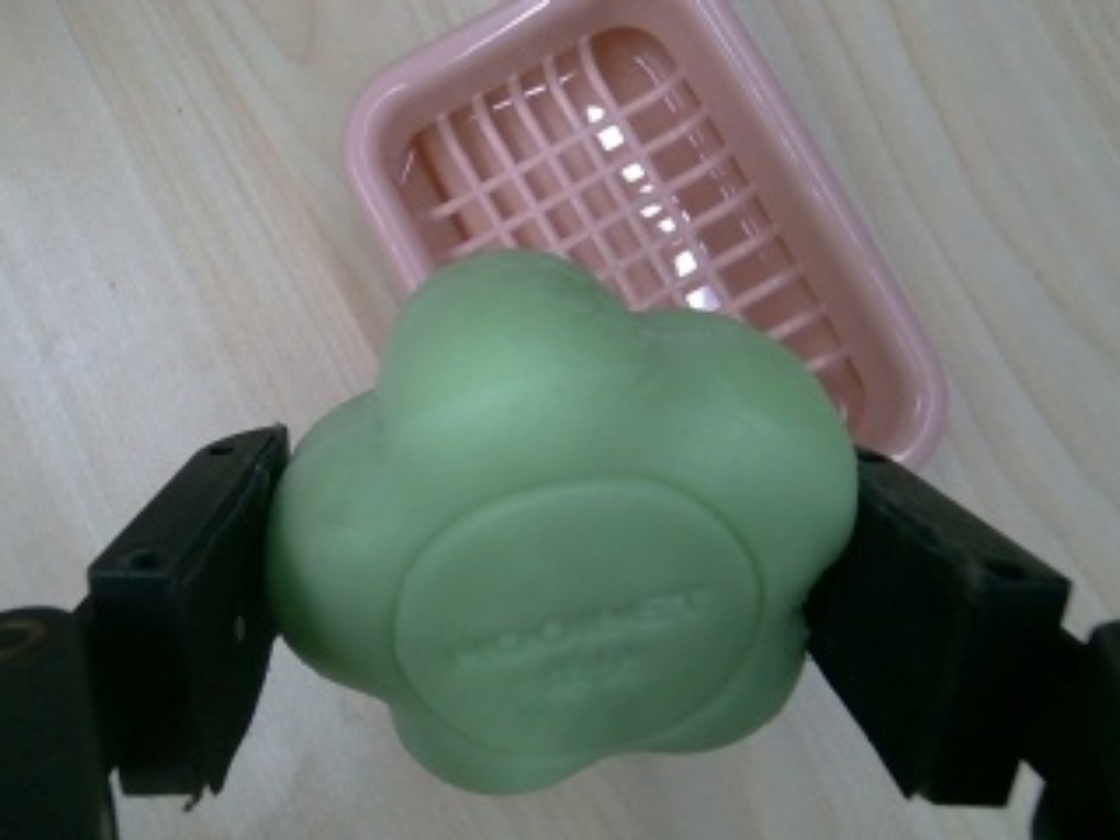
- the green soap @ <565, 512>, width
(in millimeters) Roughly is fine. Leave out the unit.
= 58
- How far is the green soap @ <565, 512> from where the picture was taken? (in millimeters) Roughly is fine. Leave out the unit.
= 69
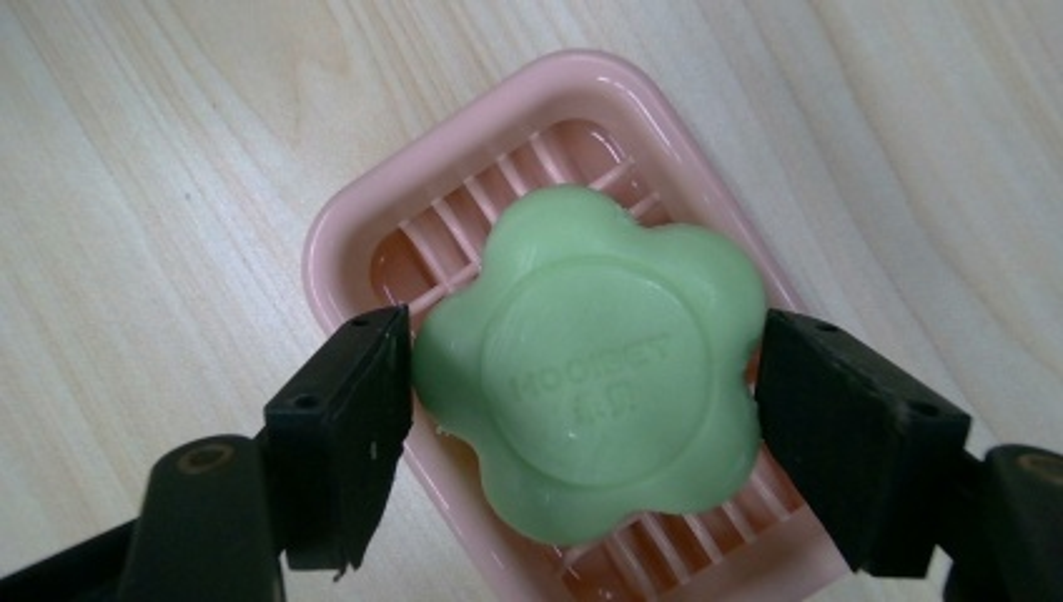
- the flower-shaped soap @ <580, 357>, width
(in millimeters) Roughly is fine. Leave out the unit.
= 51
- How far is the flower-shaped soap @ <580, 357> from where the picture was taken? (in millimeters) Roughly is fine. Leave out the unit.
= 76
